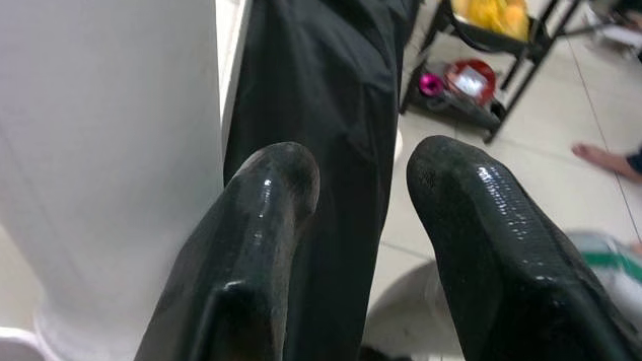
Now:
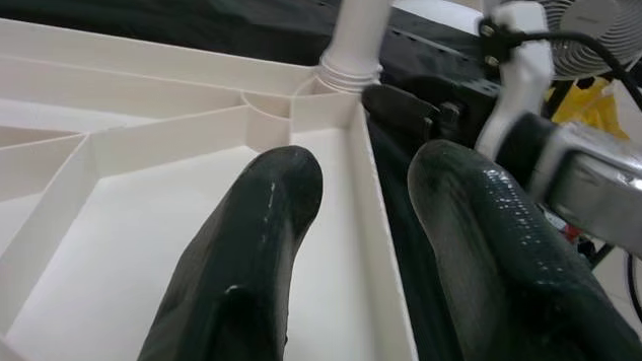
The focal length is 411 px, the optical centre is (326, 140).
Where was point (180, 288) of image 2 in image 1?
on the gripper
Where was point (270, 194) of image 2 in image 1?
on the gripper
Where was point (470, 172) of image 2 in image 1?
on the gripper
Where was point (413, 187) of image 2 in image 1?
on the gripper
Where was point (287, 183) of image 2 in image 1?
on the gripper
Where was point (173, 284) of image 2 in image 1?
on the gripper
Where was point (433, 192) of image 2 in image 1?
on the gripper
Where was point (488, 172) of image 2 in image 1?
on the gripper
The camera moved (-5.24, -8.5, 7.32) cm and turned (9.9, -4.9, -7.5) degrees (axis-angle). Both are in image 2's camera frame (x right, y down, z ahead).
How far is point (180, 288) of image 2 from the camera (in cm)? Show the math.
Same point in image 1: it moves with the camera, so can't triangulate
Depth by eye ≈ 6.1 cm
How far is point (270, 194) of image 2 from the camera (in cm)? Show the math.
Same point in image 1: it moves with the camera, so can't triangulate
Depth by eye ≈ 7.3 cm
